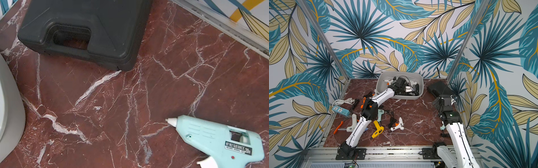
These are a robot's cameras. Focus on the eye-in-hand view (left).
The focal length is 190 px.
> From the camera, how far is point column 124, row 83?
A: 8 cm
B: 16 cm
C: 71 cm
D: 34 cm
D: 34 cm
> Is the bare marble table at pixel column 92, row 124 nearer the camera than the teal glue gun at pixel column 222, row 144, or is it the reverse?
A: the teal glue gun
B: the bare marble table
A: the teal glue gun
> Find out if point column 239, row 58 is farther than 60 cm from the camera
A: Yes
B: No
B: No
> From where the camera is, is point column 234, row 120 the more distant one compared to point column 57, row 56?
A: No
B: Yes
A: No
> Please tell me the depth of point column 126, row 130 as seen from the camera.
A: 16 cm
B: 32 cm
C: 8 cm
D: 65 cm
B: 32 cm
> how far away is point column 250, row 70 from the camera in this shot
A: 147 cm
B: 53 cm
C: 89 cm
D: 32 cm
D: 32 cm
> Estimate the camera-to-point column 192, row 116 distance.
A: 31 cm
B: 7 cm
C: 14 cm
A: 31 cm
